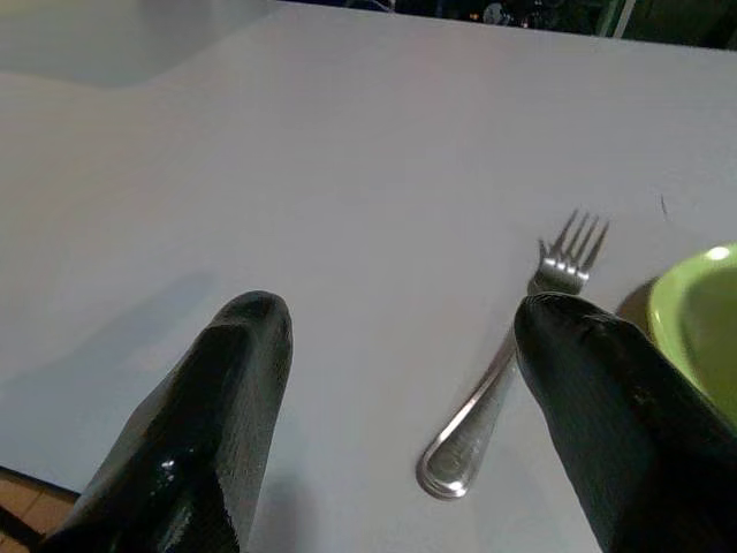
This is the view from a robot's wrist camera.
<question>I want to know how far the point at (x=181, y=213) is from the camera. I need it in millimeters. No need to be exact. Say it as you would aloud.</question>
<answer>Two hundred ninety millimetres</answer>
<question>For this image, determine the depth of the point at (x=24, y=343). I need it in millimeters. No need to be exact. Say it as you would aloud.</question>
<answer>Two hundred eleven millimetres</answer>
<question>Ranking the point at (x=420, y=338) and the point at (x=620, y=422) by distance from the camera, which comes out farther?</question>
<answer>The point at (x=420, y=338)</answer>
